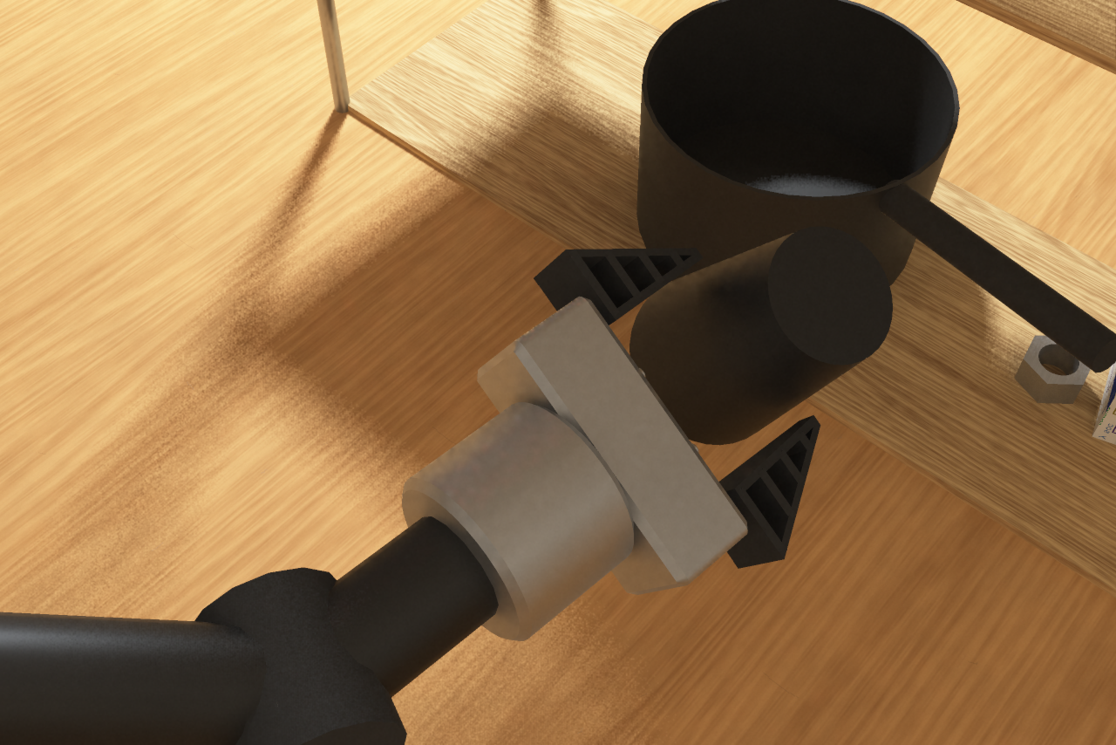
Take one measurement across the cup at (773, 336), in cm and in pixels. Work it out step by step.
Real span ≈ 6.2 cm
Edges: (722, 261), (812, 394)
Span in pixels = sqrt((812 - 722)^2 + (394 - 261)^2) = 161 px
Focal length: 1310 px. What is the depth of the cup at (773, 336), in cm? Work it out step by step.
Depth = focal length * real span / span in pixels = 1310 * 6.2 / 161 = 50.4 cm
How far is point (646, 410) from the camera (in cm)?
46.9
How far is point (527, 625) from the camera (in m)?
0.442
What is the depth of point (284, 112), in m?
0.991
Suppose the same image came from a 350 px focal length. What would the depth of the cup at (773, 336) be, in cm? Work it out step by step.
Depth = focal length * real span / span in pixels = 350 * 6.2 / 161 = 13.5 cm
